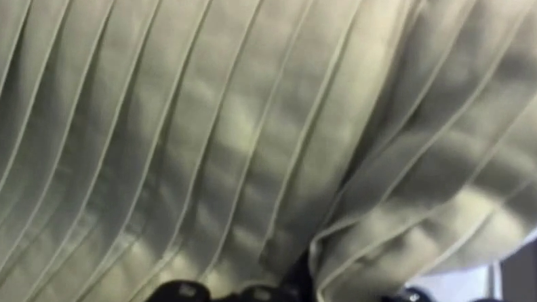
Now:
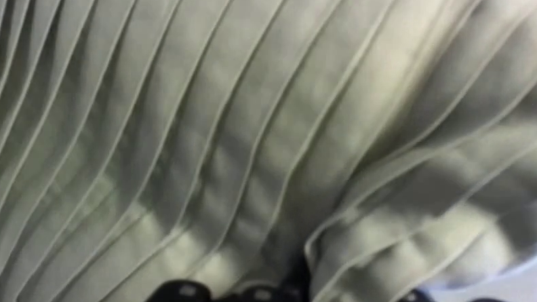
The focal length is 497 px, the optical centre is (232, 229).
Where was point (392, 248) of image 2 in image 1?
moved
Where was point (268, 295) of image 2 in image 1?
on the gripper
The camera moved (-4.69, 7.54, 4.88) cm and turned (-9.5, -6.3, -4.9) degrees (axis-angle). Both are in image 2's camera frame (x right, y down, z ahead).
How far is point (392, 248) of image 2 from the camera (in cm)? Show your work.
In image 1: it moved, so can't triangulate
Estimated depth ~ 13.1 cm
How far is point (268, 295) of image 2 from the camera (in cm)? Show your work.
In image 1: it moves with the camera, so can't triangulate
Estimated depth ~ 12.9 cm
